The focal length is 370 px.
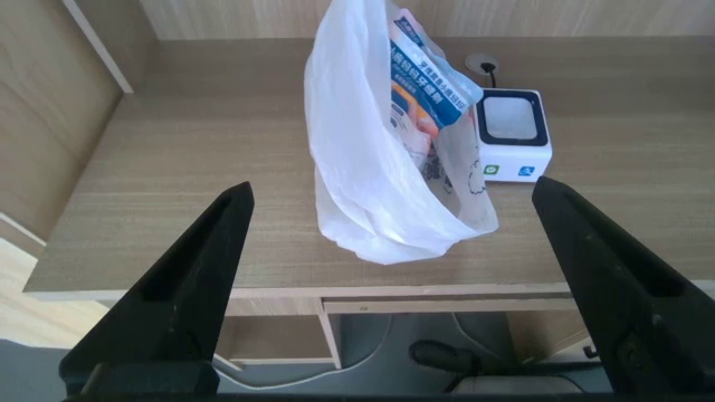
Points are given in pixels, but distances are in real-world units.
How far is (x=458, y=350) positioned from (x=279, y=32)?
887 millimetres

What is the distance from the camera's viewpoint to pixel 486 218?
14.10 inches

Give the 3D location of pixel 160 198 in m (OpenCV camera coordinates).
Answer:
(-0.235, -0.013, 0.455)

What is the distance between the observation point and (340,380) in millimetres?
975

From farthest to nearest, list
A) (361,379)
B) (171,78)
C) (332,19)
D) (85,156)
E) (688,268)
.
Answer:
1. (361,379)
2. (171,78)
3. (85,156)
4. (688,268)
5. (332,19)

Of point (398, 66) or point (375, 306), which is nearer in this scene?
point (398, 66)

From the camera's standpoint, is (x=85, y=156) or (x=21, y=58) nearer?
(x=21, y=58)

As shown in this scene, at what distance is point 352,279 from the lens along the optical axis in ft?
1.310

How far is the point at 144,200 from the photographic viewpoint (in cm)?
45.3

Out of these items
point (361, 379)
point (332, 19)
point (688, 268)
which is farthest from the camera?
point (361, 379)

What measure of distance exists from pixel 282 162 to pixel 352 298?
19.8cm

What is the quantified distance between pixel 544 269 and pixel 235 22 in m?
0.592

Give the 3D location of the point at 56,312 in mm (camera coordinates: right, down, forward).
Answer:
(-509, 177, 640)

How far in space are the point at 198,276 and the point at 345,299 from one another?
0.399 meters

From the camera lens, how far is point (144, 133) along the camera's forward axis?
1.694ft

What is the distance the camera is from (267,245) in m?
0.420

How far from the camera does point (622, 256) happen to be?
90 mm

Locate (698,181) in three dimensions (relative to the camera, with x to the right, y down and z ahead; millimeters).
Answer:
(463, -37, 485)

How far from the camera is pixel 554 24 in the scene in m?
0.628

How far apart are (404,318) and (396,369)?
0.464 feet

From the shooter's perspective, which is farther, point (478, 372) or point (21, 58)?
point (478, 372)

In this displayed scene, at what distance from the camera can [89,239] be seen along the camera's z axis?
0.424 m

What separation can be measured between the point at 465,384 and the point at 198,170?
2.840 ft
